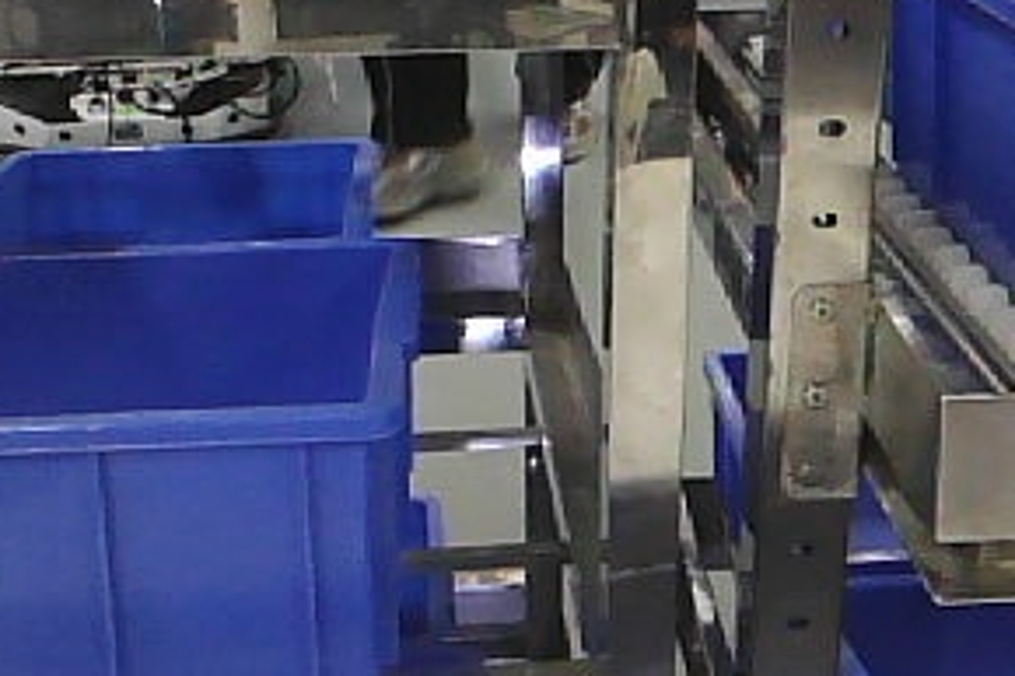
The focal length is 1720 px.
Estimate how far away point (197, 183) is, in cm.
157.3
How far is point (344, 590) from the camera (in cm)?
87.4
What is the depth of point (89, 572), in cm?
86.4
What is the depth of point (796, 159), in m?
0.833
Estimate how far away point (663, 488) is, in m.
1.014
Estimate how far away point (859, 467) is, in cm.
90.8
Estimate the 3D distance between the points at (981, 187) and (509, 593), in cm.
95.7
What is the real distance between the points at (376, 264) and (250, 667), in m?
0.353
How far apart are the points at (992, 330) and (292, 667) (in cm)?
40.4
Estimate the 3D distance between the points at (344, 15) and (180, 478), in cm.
25.3
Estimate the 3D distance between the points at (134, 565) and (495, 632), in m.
1.006
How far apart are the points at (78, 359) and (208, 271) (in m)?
0.108
